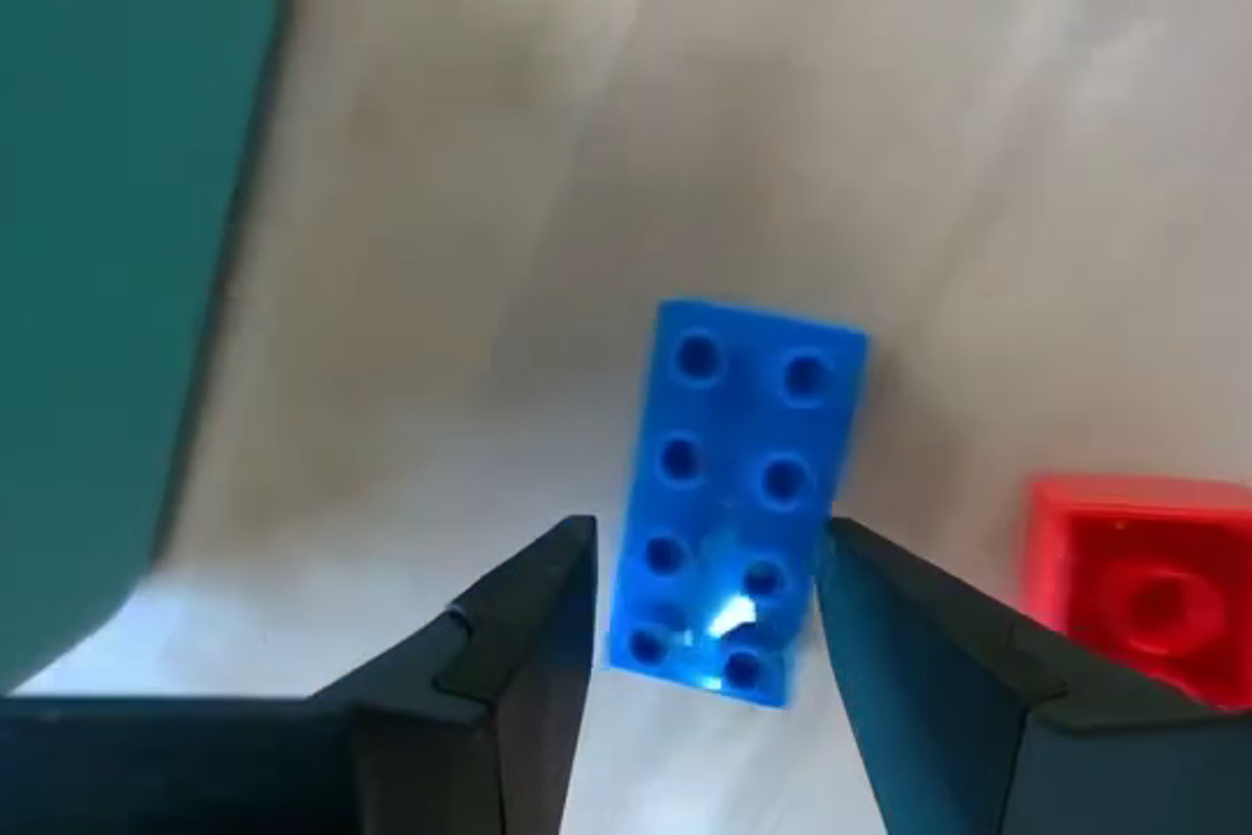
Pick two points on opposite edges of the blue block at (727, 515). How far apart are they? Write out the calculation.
Real span ~ 5.8 cm
Endpoints: (696, 684), (766, 315)
Span in pixels = sqrt((766 - 696)**2 + (684 - 315)**2) = 376 px
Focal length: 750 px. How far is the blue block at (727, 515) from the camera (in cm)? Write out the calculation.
Distance = focal length * real span / span in pixels = 750 * 5.8 / 376 = 11.6 cm
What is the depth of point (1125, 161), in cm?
11.7
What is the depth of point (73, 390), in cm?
11.9
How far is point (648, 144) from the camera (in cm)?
13.1
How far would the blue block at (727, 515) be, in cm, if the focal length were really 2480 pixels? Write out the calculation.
Distance = focal length * real span / span in pixels = 2480 * 5.8 / 376 = 38.3 cm
